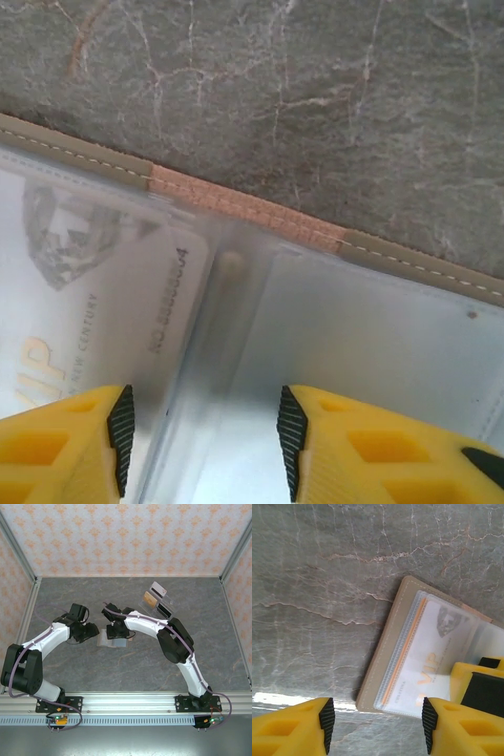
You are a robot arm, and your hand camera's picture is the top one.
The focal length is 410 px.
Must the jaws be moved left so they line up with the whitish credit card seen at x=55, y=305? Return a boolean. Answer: True
